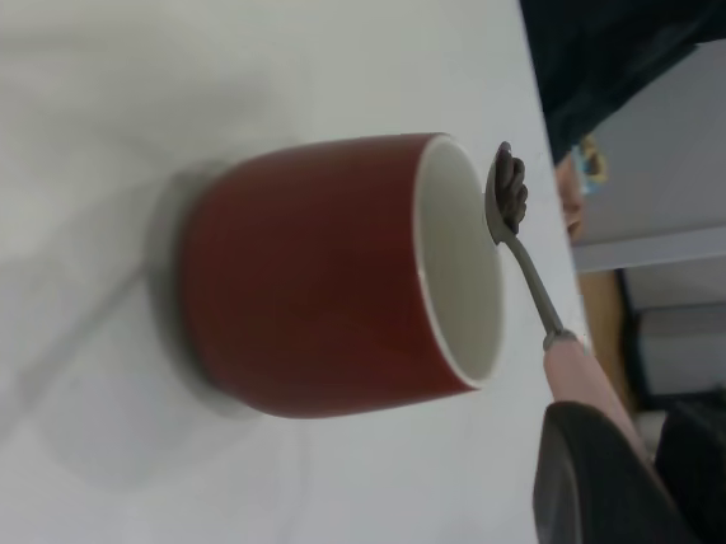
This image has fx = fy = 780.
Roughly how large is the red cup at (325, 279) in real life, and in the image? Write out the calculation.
Physical span ≈ 11.0 cm
Edges: (183, 300), (498, 255)
Apparent span = sqrt((498 - 183)^2 + (300 - 255)^2) = 318 px
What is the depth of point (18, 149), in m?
0.212
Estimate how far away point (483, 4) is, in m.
0.627
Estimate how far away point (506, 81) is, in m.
0.648
